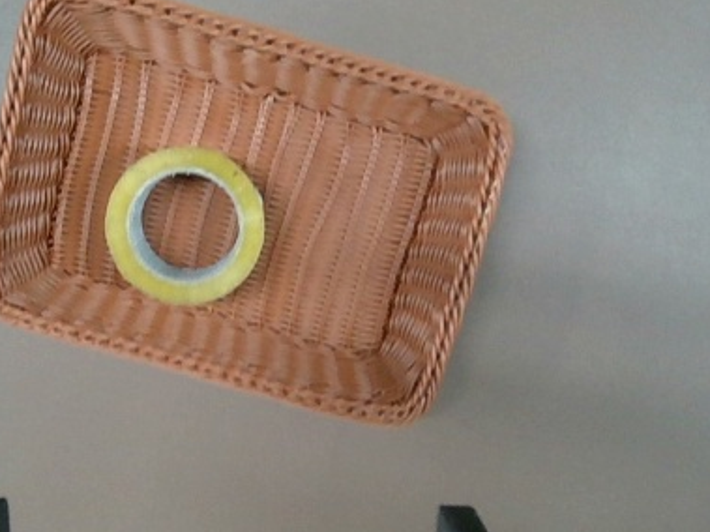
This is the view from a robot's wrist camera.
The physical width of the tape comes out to 0.111 meters.
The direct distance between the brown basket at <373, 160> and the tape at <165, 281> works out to 0.182 meters.
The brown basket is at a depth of 0.553 meters.
